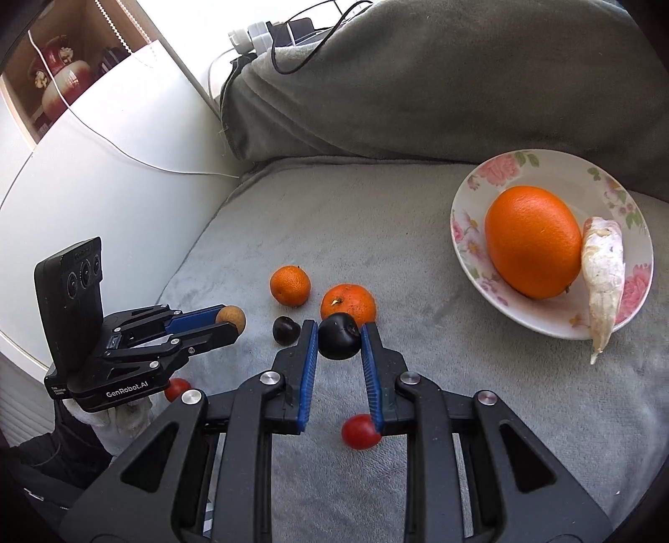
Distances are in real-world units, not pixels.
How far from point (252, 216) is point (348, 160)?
167mm

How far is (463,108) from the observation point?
0.619 ft

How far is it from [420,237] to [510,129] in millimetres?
147

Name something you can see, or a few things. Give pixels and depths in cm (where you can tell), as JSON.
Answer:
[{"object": "peeled segment", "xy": [602, 267]}, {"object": "flowered plate", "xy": [460, 217], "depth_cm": 17.5}, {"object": "white wall", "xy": [105, 188]}, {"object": "dark plum-like fruit", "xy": [340, 339], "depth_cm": 11.1}]

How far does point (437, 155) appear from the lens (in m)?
0.256

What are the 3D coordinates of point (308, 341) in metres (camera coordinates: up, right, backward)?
(-0.031, -0.011, -0.101)

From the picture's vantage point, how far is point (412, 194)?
0.253 m

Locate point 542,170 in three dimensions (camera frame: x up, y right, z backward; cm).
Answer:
(8.5, 18.8, -16.6)

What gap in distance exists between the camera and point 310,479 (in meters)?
0.129

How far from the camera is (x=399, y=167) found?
29.0 centimetres

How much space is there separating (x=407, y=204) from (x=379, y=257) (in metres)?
0.067

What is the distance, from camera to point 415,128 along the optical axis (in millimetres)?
240

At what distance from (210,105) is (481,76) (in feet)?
1.531

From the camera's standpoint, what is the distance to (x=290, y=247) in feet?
0.948

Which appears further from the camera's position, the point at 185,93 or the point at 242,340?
the point at 185,93

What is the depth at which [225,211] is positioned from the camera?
448 mm

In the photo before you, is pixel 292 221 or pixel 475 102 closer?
pixel 475 102

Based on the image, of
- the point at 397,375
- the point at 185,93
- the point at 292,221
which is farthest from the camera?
the point at 185,93
